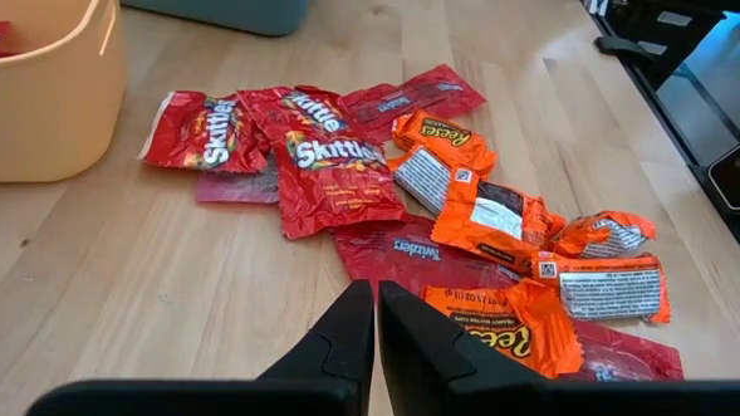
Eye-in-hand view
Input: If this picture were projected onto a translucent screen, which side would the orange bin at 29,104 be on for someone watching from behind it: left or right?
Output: right
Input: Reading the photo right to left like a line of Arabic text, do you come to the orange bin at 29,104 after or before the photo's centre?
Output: after
